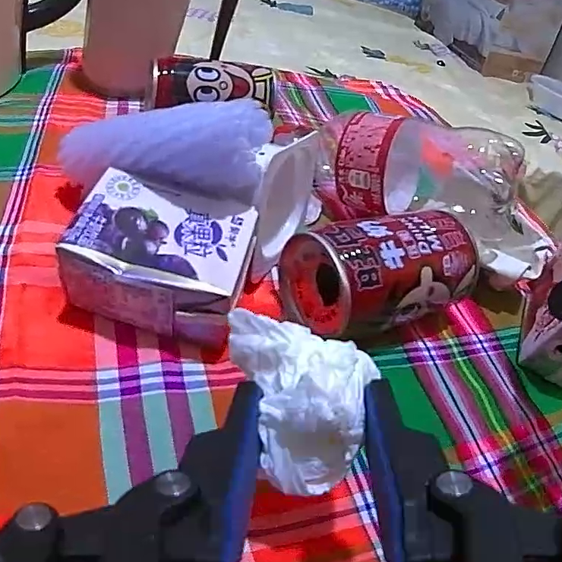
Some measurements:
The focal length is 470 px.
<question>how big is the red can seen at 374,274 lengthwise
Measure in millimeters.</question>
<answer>approximately 95 mm</answer>
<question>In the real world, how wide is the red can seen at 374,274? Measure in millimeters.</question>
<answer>approximately 46 mm</answer>
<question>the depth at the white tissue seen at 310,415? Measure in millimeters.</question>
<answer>approximately 108 mm</answer>
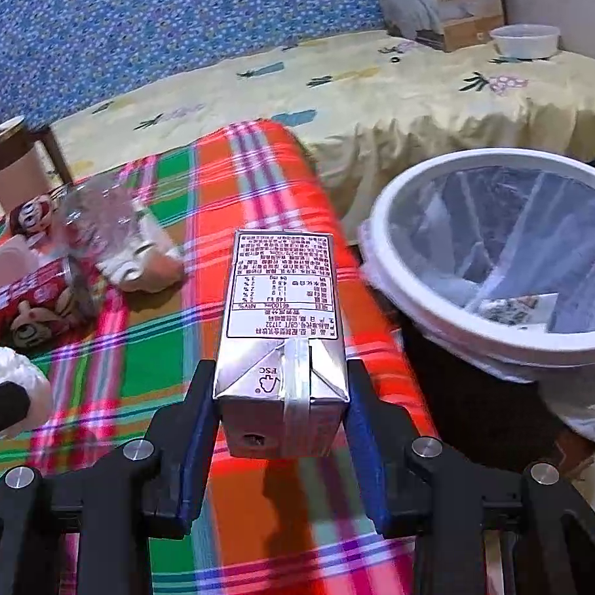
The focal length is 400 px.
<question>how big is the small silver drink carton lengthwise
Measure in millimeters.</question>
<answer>approximately 76 mm</answer>
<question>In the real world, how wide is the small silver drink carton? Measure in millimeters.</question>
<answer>approximately 35 mm</answer>
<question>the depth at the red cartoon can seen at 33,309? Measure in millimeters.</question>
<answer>approximately 243 mm</answer>
